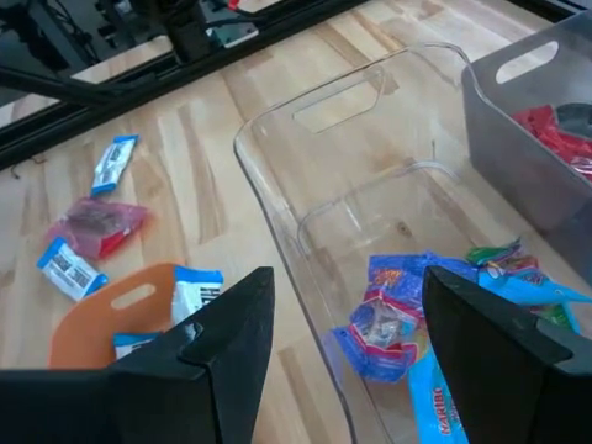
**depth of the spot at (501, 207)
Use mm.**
301 millimeters

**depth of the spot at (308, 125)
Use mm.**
295 millimeters

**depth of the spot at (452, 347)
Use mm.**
88 millimeters

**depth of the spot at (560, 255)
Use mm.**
264 millimeters

